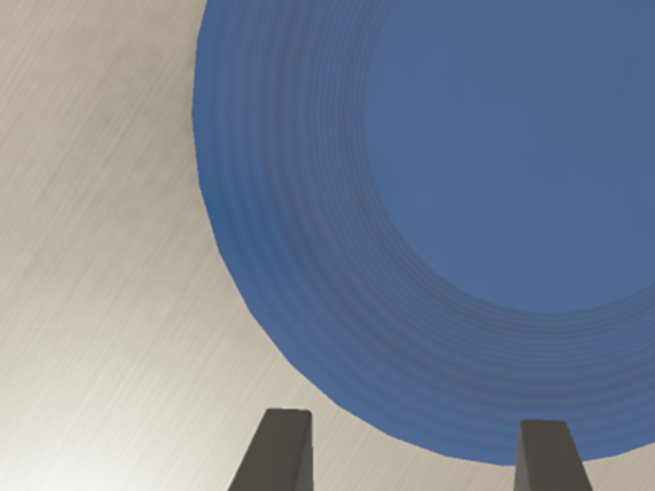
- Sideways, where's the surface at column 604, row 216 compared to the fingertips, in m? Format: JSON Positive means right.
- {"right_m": 0.059}
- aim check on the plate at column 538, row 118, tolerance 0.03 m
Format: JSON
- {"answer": false}
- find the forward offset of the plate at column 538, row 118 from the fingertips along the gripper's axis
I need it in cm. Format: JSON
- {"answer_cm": 11.9}
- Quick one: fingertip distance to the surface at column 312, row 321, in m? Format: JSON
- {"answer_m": 0.093}
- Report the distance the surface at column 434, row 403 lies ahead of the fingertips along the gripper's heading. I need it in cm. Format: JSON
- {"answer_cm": 8.8}
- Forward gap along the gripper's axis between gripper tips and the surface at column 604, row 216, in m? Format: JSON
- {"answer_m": 0.119}
